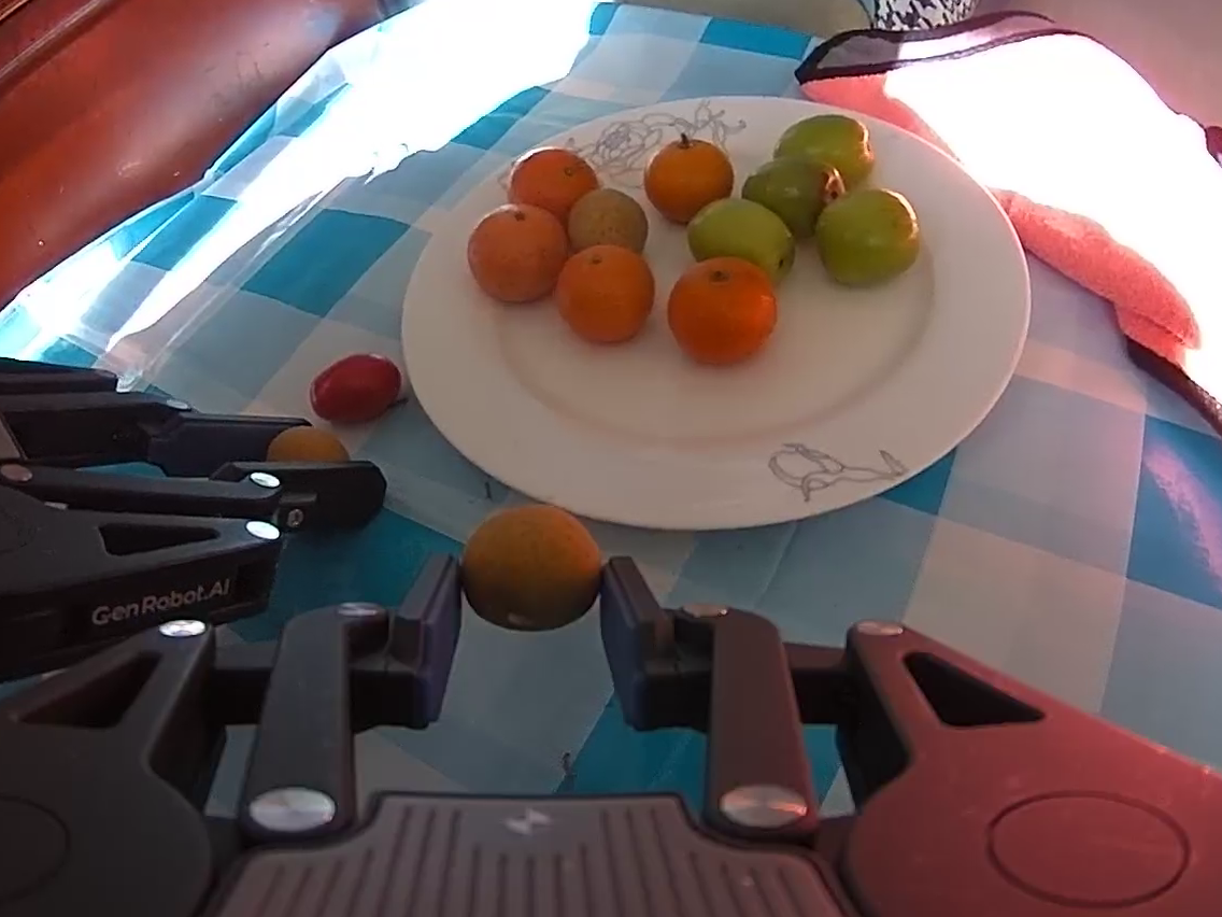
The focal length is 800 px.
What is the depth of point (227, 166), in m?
0.429
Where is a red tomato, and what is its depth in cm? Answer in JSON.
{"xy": [349, 393], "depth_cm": 25.1}
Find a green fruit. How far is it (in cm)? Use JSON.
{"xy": [868, 233], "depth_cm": 22.0}
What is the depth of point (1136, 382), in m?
0.191
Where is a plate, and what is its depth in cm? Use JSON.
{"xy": [868, 383], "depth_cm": 20.9}
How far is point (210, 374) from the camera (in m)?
0.296
